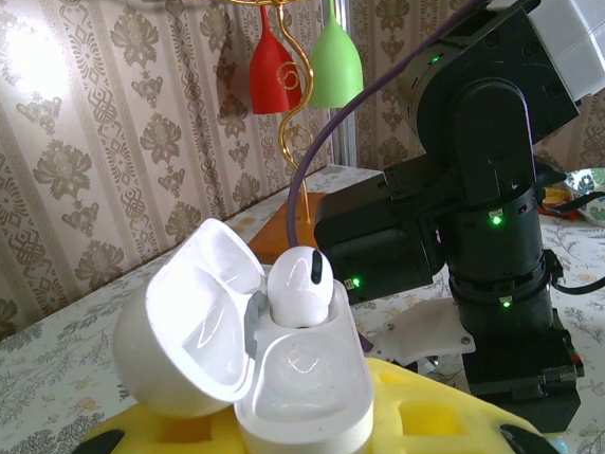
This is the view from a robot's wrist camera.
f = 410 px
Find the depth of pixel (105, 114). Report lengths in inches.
approximately 20.8 inches
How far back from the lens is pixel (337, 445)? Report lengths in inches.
approximately 2.3 inches
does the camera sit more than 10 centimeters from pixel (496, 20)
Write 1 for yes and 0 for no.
1
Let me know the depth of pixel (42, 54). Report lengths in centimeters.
approximately 46.3 centimeters
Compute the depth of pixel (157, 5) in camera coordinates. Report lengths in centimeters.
approximately 55.3 centimeters
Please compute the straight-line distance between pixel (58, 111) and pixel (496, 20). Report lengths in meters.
approximately 0.487 meters
